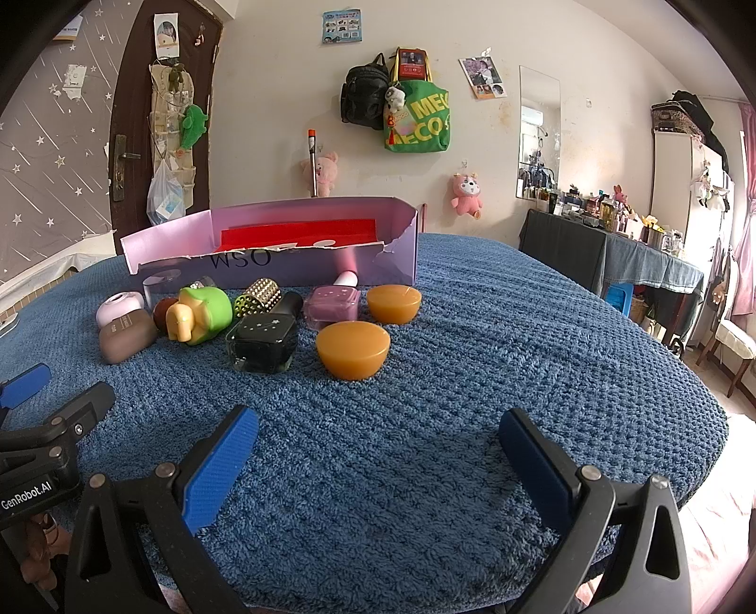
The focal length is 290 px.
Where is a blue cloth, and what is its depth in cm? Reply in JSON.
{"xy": [379, 493], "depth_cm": 8.6}
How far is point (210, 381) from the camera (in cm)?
13.3
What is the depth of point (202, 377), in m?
0.135
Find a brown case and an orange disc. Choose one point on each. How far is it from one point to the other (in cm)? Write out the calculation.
Brown case: at (130, 333), depth: about 14.2 cm
Orange disc: at (353, 350), depth: about 13.7 cm
Difference in the image plane: about 15.5 cm
Depth difference = 14.2 - 13.7 = 0.5 cm
Total distance = sqrt(difference in the image plane^2 + depth difference^2) = sqrt(15.5^2 + 0.5^2) = 15.5 cm
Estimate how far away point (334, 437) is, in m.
0.108
